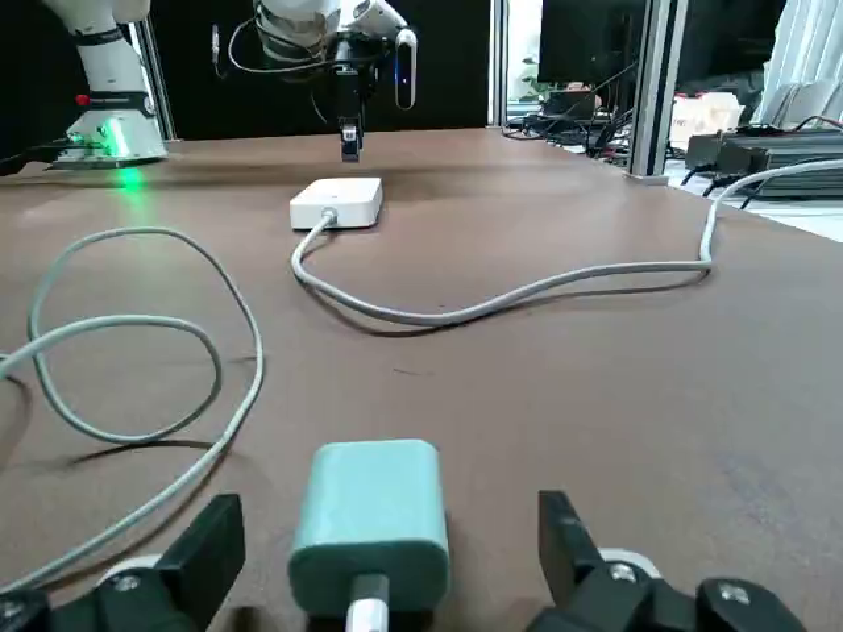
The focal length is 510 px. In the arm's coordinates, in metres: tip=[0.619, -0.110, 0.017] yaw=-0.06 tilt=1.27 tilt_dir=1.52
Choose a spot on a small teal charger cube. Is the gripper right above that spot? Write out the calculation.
Small teal charger cube: at (369, 518)
Where the gripper would land: (395, 496)
Error right in the image ~ -0.006 m
Error up in the image ~ -0.017 m
Image right, in the arm's axes = (cos(yaw), sin(yaw)) = (cos(-0.06), sin(-0.06)) = (0.998, -0.060)
Image up, in the arm's axes = (-sin(yaw), cos(yaw)) = (0.060, 0.998)
Move = error right * image right + error up * image up = -0.006 * (0.998, -0.060) + (-0.017) * (0.060, 0.998) = (-0.007, -0.017) m
Target = tip + move = (0.619, -0.110) + (-0.007, -0.017) = (0.612, -0.127) m
Length of the move = sqrt((-0.007)**2 + (-0.017)**2) = 0.018 m
Lined up (within 0.02 m)? 0.018 < 0.02, so yes
